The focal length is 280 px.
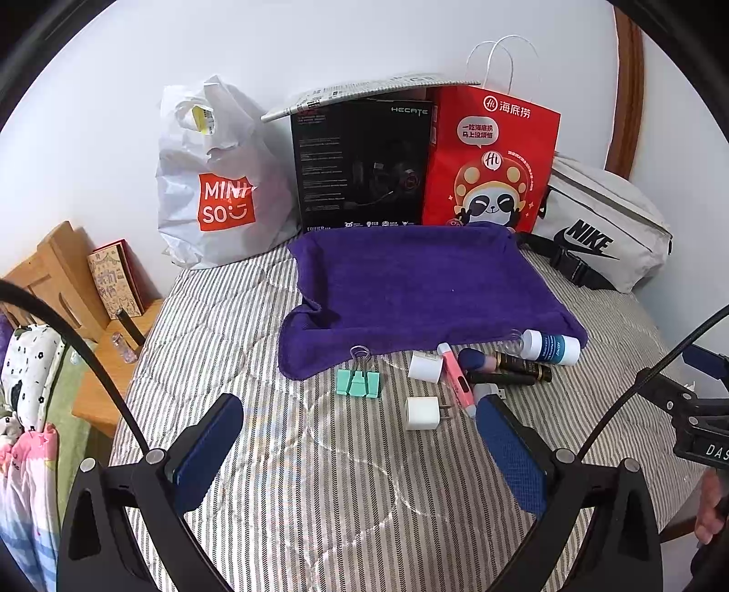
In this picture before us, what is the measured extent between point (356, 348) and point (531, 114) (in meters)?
0.46

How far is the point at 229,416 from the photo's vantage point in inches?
3.65

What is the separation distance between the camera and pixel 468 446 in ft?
0.74

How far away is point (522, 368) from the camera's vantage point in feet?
0.89

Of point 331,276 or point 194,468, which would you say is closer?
point 194,468

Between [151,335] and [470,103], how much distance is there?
0.58m

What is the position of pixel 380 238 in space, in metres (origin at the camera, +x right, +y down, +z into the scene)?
(0.033, -0.120, 0.422)

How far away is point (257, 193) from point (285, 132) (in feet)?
0.52

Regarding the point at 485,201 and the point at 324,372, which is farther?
the point at 485,201

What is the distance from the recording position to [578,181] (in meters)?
0.34

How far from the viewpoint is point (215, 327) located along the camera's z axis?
33.5 centimetres

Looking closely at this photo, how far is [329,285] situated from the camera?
375 mm

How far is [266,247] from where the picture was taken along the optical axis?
0.43 meters

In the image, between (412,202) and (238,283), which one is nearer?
(238,283)

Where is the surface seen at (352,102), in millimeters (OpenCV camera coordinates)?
(-10, -302, 311)

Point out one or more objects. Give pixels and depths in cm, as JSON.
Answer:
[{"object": "mint binder clip", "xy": [359, 383], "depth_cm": 26.9}, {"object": "white charger cube", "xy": [422, 413], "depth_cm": 23.0}, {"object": "purple towel", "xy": [410, 283], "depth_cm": 37.9}, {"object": "pink pen", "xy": [457, 380], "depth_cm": 26.3}]

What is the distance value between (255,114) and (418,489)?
1.941 ft

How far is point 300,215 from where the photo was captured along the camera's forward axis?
0.44 m
